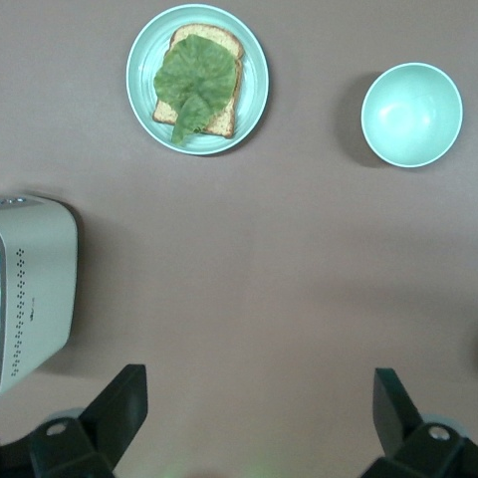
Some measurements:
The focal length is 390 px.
Q1. Sideways and up-down adjustment to point the claw at the toaster?
A1. You'd go 0.307 m left and 0.042 m up.

Q2. Along the approach direction, how far must the gripper still advance to reach the toaster?
A2. 0.297 m from the fingertips.

